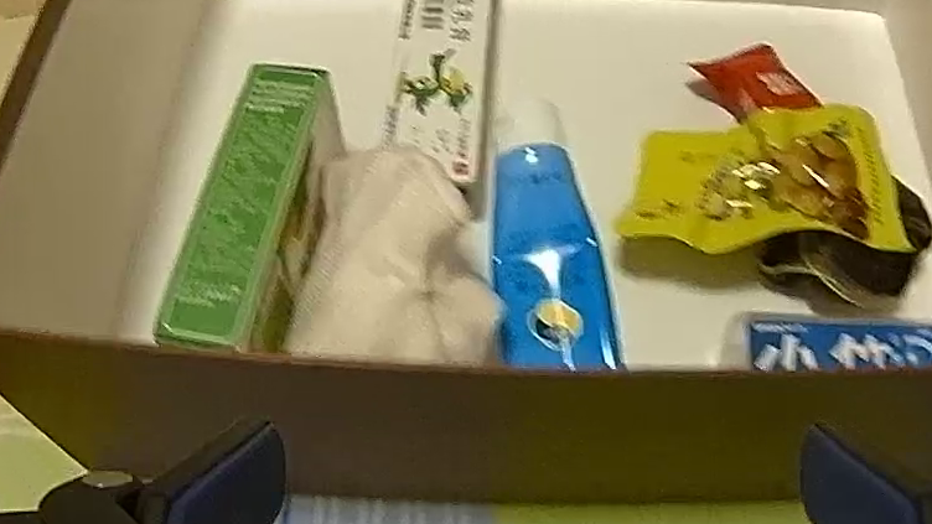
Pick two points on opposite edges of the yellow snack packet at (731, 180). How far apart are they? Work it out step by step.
Actual size ≈ 10.2 cm
Opposite edges: (637, 182), (891, 177)
Size in the image = √((891 − 637)² + (182 − 177)²) = 254 px
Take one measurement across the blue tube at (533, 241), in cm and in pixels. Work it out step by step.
Actual size ≈ 3.8 cm
Opposite edges: (492, 248), (595, 232)
Size in the image = √((595 − 492)² + (248 − 232)²) = 104 px
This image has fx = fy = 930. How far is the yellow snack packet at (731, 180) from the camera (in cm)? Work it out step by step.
Depth = focal length × actual size / size in the image = 930 × 10.2 / 254 = 37.3 cm
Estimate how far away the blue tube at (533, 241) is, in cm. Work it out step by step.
Depth = focal length × actual size / size in the image = 930 × 3.8 / 104 = 34.0 cm
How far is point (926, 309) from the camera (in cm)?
35.1
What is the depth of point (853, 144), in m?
0.354
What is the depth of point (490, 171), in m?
0.365
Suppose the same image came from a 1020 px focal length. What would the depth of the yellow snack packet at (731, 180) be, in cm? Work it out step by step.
Depth = focal length × actual size / size in the image = 1020 × 10.2 / 254 = 41.0 cm
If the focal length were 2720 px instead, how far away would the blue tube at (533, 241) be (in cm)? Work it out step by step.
Depth = focal length × actual size / size in the image = 2720 × 3.8 / 104 = 99.4 cm
